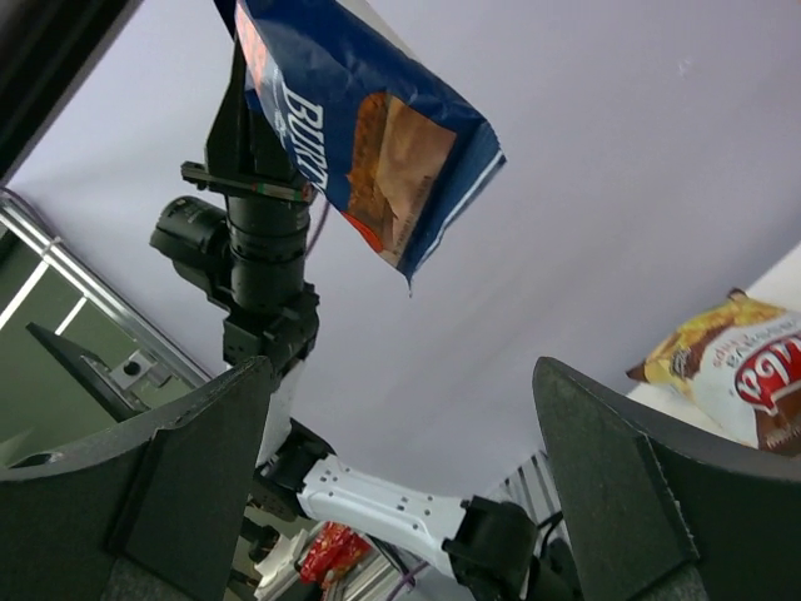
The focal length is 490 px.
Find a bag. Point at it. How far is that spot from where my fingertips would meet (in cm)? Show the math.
Where the fingertips would meet: pixel (399, 369), depth ≈ 14.9 cm
Bag: pixel (732, 359), depth ≈ 45.3 cm
Forward = object depth - fingertip depth = 45.3 - 14.9 = 30.4 cm
Right of the fingertips ≈ 30.7 cm
Down from the fingertips ≈ 3.1 cm
Straight-line distance = sqrt(forward^2 + right^2 + down^2) = sqrt(30.4^2 + 30.7^2 + 3.1^2) = 43.3 cm
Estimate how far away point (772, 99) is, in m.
0.67
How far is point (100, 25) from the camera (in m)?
2.14
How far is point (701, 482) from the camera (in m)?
0.07
